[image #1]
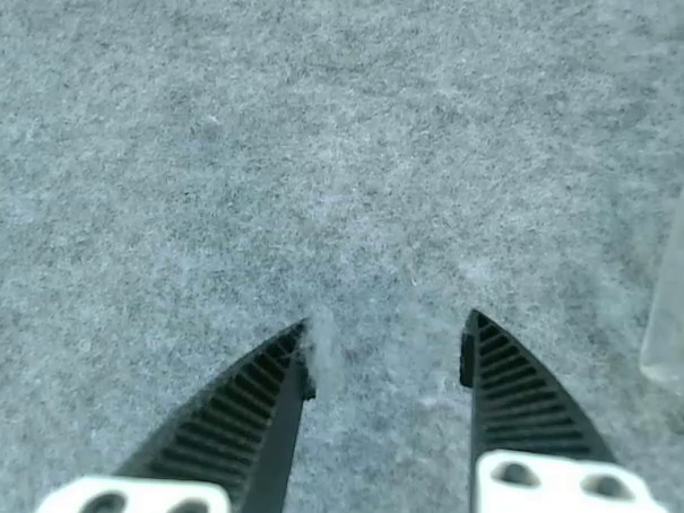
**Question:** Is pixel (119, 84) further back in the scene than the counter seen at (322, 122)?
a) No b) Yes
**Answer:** b

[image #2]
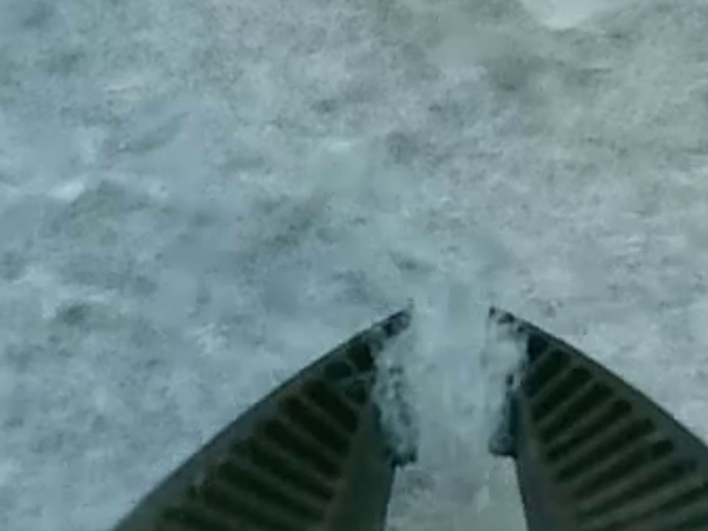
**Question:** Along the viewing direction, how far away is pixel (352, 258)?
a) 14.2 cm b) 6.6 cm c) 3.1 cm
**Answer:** a

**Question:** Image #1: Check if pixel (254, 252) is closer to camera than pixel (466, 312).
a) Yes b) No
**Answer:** b

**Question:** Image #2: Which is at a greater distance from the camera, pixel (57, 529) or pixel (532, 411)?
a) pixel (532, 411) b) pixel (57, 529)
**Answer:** b

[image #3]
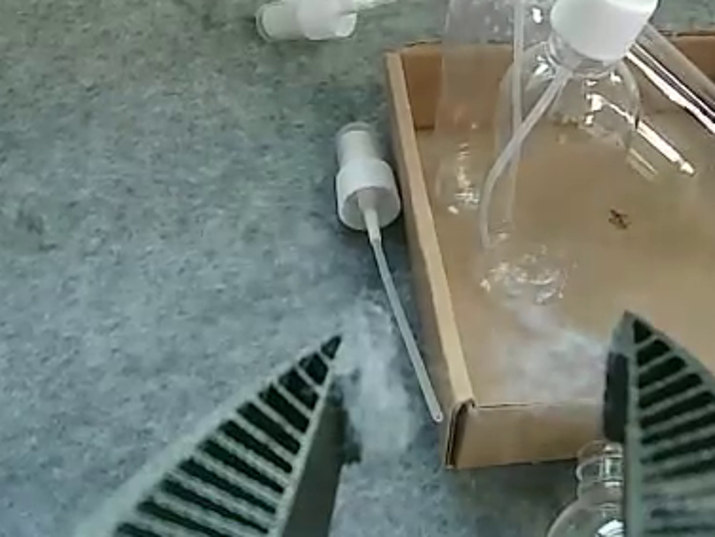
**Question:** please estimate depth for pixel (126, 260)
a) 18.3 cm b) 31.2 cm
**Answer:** b

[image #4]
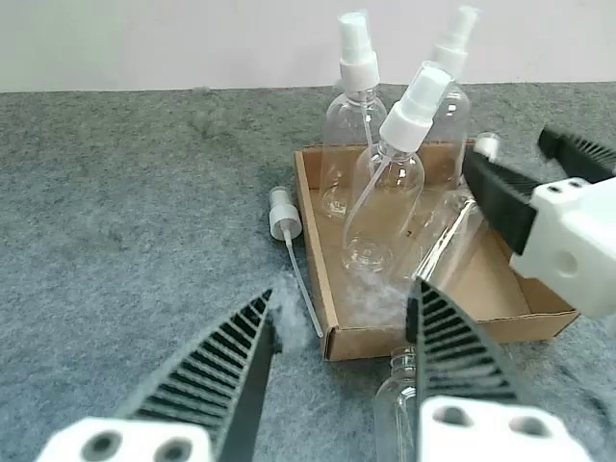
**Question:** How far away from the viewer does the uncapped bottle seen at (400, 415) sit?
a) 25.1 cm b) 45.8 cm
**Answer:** a

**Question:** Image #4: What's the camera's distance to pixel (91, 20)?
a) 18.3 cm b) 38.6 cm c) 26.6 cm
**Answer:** b

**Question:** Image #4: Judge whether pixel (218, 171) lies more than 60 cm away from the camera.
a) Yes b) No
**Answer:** b

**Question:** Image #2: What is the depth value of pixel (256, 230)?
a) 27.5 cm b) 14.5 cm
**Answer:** b

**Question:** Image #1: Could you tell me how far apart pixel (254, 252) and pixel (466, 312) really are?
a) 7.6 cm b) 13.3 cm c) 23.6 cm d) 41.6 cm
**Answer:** a

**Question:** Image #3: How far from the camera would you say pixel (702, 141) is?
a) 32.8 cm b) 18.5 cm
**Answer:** a

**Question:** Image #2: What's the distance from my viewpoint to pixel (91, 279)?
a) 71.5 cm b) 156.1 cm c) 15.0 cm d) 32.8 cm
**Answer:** c

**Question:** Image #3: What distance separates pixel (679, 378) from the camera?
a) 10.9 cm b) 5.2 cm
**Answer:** a

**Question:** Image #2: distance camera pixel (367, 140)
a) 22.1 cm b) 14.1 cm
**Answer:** b

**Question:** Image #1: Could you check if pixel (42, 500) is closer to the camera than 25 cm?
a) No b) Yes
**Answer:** b

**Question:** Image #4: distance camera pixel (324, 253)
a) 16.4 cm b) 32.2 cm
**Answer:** b

